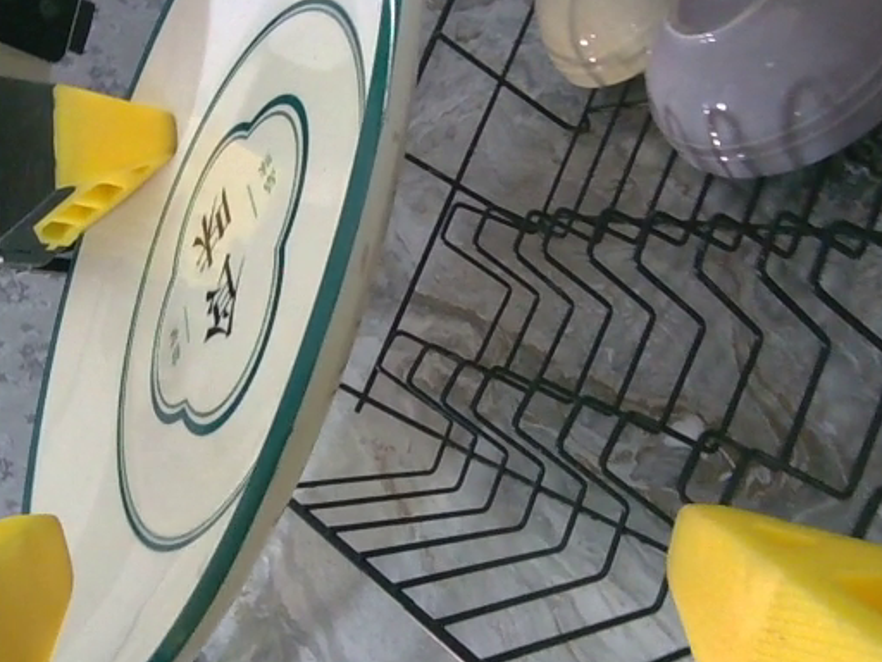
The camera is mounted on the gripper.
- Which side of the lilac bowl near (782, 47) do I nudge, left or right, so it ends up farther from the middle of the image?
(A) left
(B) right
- (A) left
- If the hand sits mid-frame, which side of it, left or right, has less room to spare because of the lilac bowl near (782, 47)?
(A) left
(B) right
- (B) right
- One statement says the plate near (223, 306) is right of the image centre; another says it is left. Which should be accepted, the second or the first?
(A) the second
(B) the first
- (A) the second
